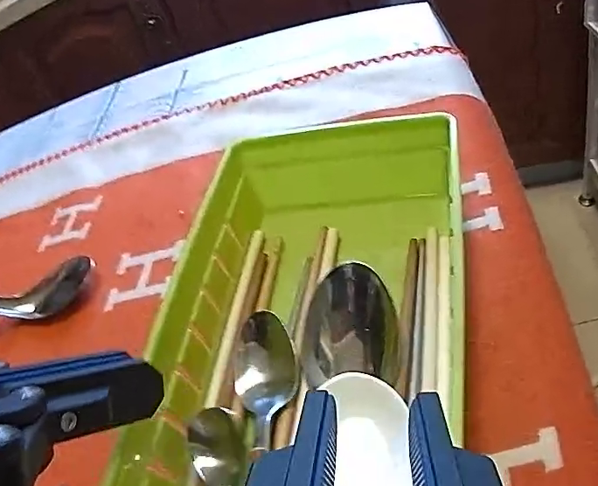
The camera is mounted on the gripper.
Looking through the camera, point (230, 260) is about 26 cm away.
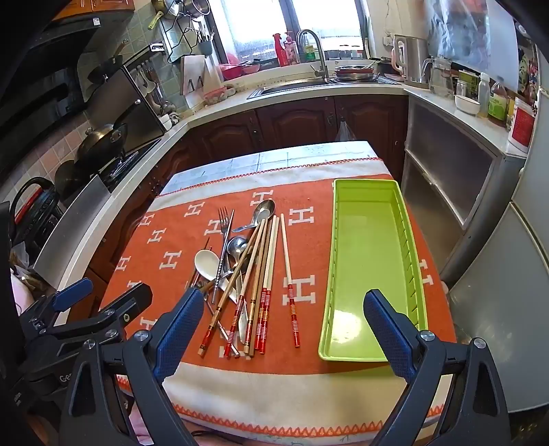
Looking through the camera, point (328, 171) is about 47 cm away.
